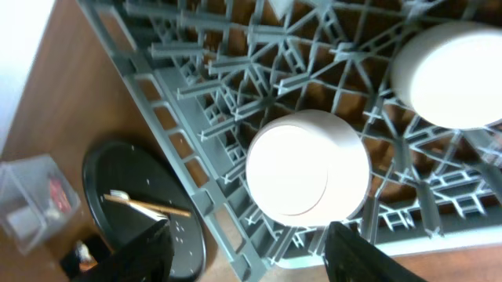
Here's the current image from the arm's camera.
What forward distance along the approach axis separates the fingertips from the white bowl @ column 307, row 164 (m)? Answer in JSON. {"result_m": 0.126}
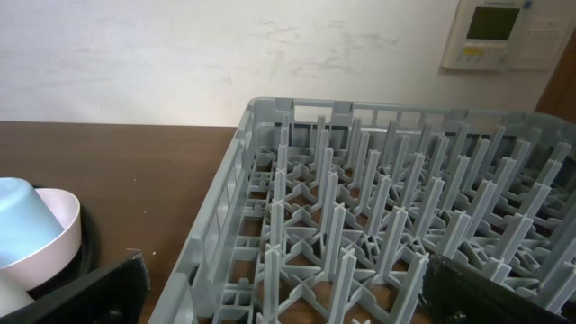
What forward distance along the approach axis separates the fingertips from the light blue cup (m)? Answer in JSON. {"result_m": 0.139}
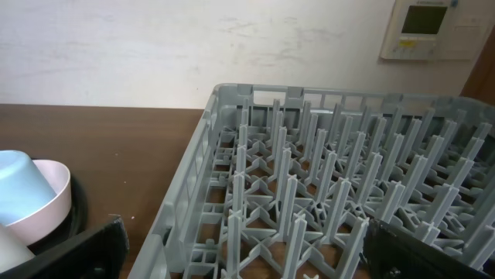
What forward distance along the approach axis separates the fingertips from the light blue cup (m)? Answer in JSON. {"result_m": 0.140}
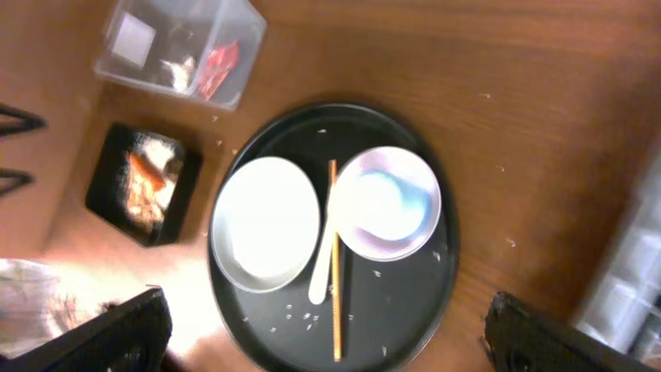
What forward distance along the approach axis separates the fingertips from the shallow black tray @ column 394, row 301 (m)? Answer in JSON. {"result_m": 0.218}
